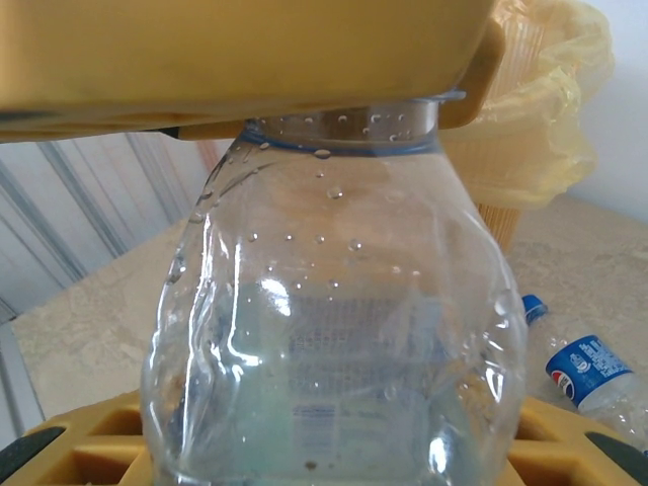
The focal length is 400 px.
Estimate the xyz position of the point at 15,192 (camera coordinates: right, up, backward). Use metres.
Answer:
(-0.446, 0.069, -0.576)

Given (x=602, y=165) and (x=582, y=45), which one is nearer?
(x=582, y=45)

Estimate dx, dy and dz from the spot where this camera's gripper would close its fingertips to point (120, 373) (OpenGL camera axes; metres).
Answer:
(-0.244, -0.127, -0.387)

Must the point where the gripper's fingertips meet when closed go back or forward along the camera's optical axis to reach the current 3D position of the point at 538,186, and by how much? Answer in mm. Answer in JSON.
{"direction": "forward", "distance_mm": 163}

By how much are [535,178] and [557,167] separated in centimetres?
1.5

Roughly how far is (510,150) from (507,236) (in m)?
0.11

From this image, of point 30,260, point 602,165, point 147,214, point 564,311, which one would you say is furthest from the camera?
point 147,214

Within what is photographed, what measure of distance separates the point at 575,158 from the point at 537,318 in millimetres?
232

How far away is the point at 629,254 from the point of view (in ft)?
1.65

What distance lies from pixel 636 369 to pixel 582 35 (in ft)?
1.09

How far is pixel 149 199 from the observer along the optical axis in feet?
2.35

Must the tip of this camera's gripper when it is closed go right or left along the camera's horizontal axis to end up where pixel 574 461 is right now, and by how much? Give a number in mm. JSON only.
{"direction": "right", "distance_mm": 35}

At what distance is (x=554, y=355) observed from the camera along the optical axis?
0.37 meters

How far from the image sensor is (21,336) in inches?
21.61

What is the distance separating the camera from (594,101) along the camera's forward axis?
52.2 cm

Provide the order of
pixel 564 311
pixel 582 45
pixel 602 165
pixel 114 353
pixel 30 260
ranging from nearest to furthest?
1. pixel 582 45
2. pixel 564 311
3. pixel 114 353
4. pixel 602 165
5. pixel 30 260

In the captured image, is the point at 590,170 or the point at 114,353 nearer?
the point at 590,170

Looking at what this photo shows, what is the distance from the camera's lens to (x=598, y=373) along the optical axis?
0.34m

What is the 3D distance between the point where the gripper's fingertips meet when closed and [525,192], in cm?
22.2

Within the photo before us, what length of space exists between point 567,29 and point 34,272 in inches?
30.02

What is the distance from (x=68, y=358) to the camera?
508 millimetres

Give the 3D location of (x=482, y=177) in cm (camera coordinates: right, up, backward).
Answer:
(9.8, 3.8, -24.1)

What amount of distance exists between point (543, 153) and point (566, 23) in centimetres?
15.7

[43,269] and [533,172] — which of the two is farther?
[43,269]

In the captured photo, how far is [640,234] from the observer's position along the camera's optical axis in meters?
0.52

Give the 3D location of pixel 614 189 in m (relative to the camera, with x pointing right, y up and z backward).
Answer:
(0.415, 0.072, -0.560)

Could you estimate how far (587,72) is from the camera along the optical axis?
241mm
